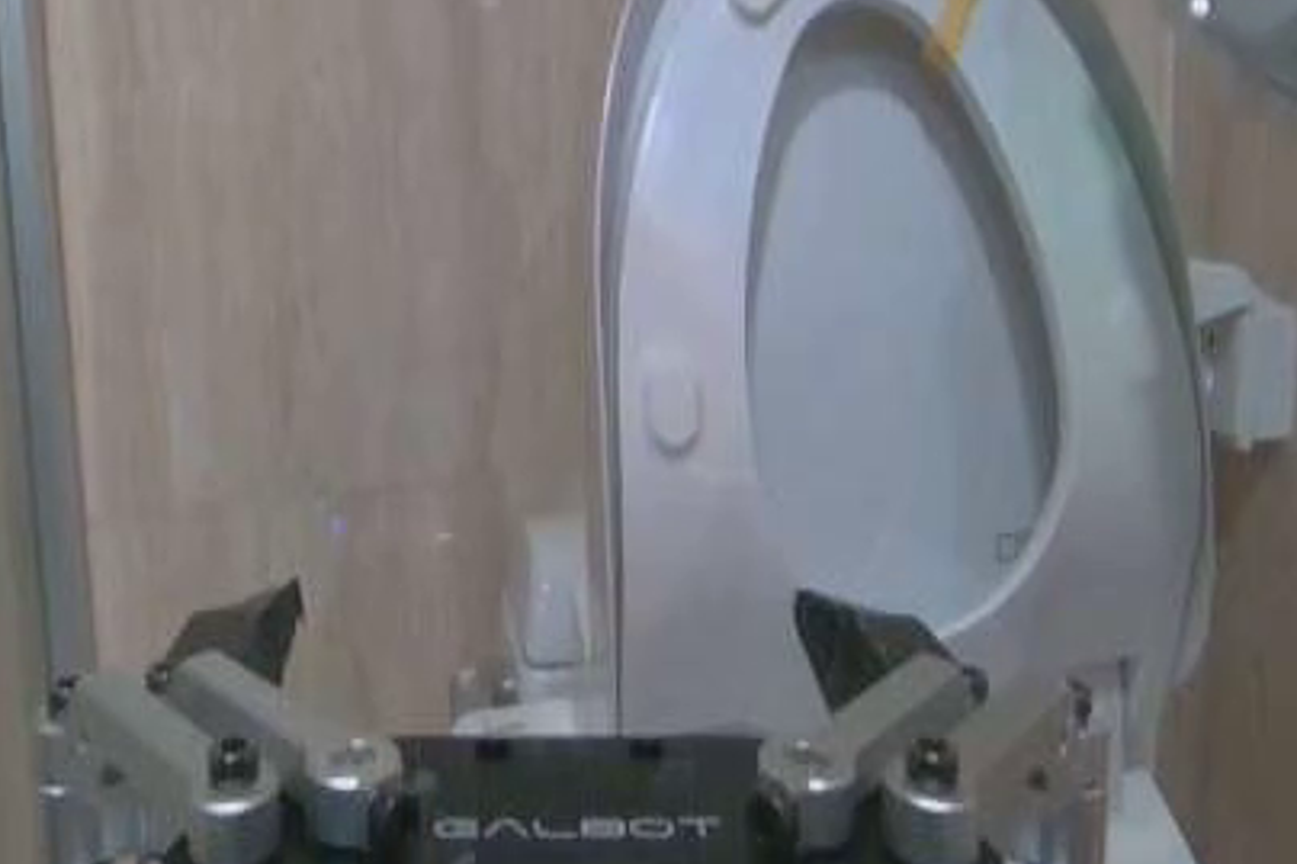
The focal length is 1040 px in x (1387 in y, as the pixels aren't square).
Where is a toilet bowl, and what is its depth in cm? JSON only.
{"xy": [897, 306], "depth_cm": 71.4}
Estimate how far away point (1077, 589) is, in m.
0.662
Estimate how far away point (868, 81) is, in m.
0.713
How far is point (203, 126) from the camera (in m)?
0.917
